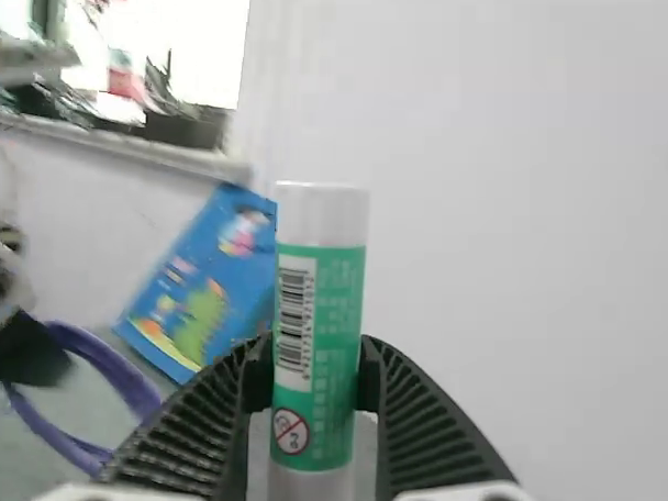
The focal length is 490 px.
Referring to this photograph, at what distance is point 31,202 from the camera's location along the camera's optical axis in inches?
42.67

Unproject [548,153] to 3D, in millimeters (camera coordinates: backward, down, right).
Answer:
(-496, -98, 217)

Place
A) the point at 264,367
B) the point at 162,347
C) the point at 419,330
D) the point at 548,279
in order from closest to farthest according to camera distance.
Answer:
the point at 264,367 < the point at 548,279 < the point at 419,330 < the point at 162,347

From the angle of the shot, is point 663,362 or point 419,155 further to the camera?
point 419,155

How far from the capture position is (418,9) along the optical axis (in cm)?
58.1

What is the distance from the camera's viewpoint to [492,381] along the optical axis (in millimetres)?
525

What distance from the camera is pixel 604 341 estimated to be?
0.464 meters

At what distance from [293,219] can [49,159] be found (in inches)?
43.40

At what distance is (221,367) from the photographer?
0.359 ft

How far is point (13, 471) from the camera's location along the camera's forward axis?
42.8 cm

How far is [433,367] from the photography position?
565mm

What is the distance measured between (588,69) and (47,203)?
39.92 inches

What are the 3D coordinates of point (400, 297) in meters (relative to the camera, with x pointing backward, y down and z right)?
(-0.590, 0.056, 0.080)

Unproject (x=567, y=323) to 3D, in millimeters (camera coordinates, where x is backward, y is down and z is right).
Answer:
(-483, 72, 230)

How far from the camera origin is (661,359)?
43.6cm

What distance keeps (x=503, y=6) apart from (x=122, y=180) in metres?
0.683

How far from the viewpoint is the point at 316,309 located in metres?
0.110

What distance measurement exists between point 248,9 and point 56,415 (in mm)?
590

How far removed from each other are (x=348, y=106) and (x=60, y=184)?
68.1 centimetres

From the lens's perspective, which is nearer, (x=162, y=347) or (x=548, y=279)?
(x=548, y=279)

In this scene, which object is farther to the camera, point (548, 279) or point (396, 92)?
point (396, 92)

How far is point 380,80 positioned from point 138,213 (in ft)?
1.628

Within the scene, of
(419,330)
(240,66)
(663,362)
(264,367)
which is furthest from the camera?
(240,66)
